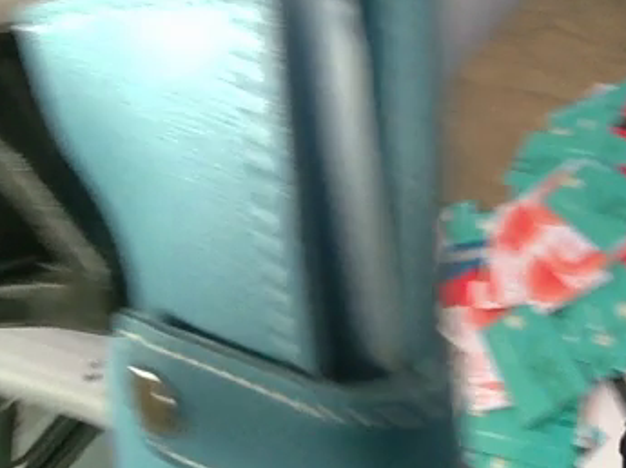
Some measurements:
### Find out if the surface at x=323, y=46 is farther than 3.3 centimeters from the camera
yes

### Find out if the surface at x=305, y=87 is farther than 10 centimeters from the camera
no

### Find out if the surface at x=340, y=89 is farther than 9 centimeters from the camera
no

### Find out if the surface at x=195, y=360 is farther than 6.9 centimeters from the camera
yes

